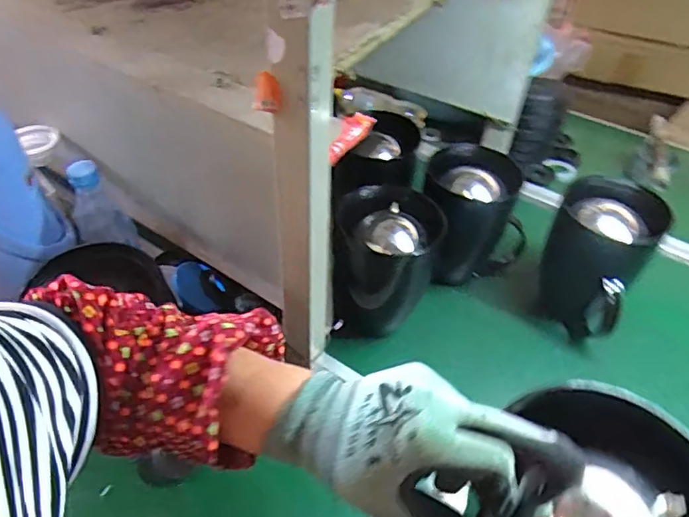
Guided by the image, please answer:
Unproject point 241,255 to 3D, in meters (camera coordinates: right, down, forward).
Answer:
(-0.135, -0.004, 0.675)

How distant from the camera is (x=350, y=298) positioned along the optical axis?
0.709 meters

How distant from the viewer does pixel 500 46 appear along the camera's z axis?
876mm

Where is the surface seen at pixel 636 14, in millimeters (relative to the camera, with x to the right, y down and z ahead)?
(844, -706, 1534)

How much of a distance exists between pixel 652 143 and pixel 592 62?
0.804 metres

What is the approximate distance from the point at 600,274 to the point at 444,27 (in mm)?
483

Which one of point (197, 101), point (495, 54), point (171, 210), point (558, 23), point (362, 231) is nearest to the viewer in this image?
point (197, 101)

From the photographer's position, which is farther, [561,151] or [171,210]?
[561,151]

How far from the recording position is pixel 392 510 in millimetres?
297

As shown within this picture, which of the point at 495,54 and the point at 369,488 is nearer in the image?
the point at 369,488

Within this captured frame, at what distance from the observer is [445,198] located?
0.703m

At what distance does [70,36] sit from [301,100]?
0.408 m

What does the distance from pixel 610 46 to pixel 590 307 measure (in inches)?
51.05

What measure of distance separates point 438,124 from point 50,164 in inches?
29.59

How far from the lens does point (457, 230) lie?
0.710m

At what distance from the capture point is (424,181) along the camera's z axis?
0.726 m

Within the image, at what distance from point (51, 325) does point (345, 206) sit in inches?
16.53

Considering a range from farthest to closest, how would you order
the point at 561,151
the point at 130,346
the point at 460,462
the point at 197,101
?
the point at 561,151 > the point at 197,101 > the point at 130,346 > the point at 460,462

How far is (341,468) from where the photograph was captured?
0.963 feet

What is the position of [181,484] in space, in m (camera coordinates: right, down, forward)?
(-0.179, 0.249, 0.565)

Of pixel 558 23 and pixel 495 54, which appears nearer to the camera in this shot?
pixel 495 54

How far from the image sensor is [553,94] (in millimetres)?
983

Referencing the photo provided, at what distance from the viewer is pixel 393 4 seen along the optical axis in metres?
0.737
